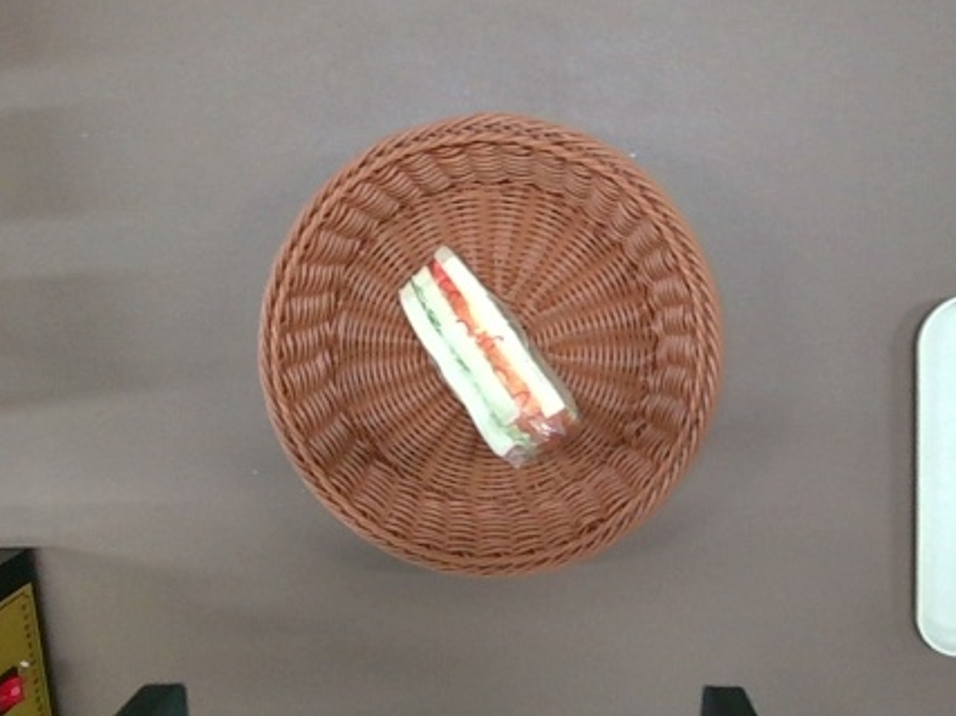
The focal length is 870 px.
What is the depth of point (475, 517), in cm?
60.2
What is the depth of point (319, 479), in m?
0.57
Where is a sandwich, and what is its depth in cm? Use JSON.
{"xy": [489, 354], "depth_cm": 50.3}
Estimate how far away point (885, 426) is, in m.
0.61
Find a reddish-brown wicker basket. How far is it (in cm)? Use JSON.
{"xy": [332, 455], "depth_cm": 58.3}
